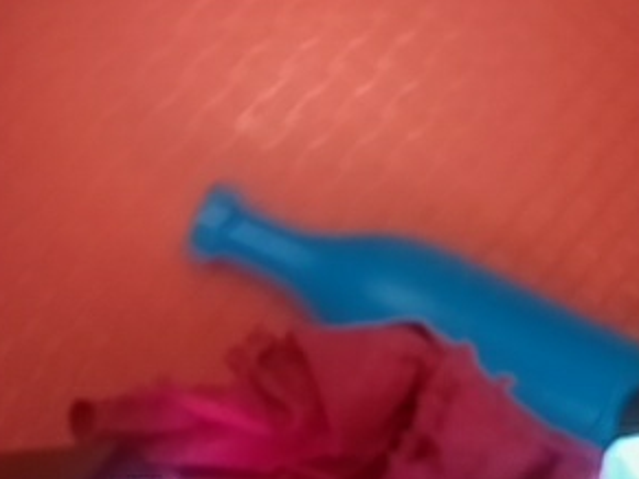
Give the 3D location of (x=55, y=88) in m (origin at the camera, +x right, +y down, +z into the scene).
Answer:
(-0.060, -0.034, 0.168)

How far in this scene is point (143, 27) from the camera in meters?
0.168

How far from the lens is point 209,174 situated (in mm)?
171

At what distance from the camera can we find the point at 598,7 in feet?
0.567

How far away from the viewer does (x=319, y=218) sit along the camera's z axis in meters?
0.173

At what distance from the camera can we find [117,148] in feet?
0.556

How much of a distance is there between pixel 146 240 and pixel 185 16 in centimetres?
5.2

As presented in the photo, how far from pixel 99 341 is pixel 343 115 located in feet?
0.255

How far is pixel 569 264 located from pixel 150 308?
10.3 centimetres

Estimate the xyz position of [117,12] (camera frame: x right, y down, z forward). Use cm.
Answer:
(-4.6, -5.1, 16.7)

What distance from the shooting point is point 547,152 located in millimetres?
175

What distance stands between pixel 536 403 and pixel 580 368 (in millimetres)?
12

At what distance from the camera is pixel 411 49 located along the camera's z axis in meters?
0.171

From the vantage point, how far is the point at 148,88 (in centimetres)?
16.9

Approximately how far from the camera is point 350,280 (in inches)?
6.01

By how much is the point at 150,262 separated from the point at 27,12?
63 mm

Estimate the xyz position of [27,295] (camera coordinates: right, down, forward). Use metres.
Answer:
(-0.067, 0.013, 0.171)

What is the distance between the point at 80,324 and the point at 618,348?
0.404 feet
